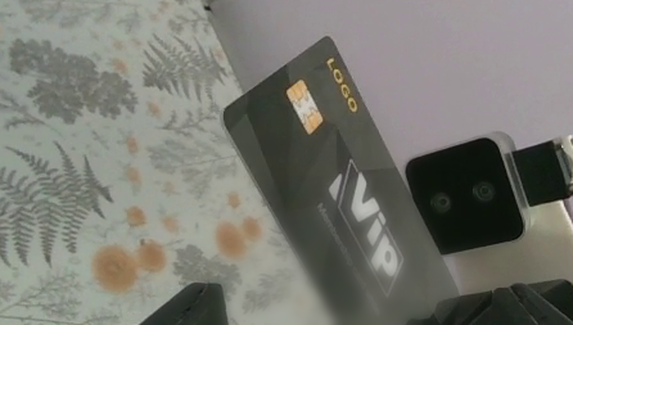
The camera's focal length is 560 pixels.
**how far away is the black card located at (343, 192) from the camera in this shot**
12.7 cm

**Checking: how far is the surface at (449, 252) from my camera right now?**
21.9 cm

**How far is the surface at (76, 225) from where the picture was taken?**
48.4 cm

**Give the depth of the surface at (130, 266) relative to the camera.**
50.3 cm

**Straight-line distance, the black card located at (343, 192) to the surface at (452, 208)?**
10.5 cm

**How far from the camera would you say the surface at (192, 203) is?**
59.4 cm

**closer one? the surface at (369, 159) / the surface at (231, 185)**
the surface at (369, 159)

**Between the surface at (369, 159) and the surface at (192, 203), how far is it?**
47.0 cm

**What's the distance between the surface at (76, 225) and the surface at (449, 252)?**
35.4 cm

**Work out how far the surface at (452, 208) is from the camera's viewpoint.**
21.7 cm

